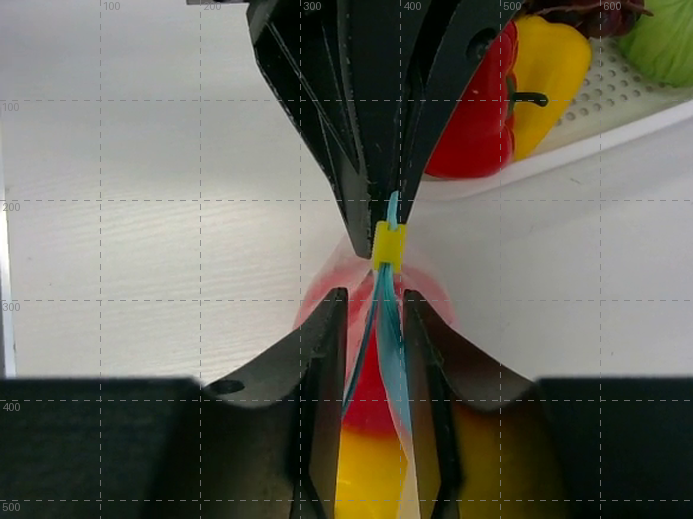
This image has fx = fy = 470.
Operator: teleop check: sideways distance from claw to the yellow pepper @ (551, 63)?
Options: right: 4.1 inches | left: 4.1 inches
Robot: right: 4.1 inches
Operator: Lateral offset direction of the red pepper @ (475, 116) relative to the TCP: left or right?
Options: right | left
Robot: right
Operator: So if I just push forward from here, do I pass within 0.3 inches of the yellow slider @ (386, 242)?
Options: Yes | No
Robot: No
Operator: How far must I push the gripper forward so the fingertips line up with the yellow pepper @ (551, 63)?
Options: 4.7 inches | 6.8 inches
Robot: 6.8 inches
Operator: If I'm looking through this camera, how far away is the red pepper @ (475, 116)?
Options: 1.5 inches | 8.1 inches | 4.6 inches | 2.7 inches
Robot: 8.1 inches
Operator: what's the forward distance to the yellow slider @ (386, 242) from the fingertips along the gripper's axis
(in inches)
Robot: 0.3 inches.
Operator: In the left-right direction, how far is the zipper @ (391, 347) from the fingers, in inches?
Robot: Right: 0.2 inches.
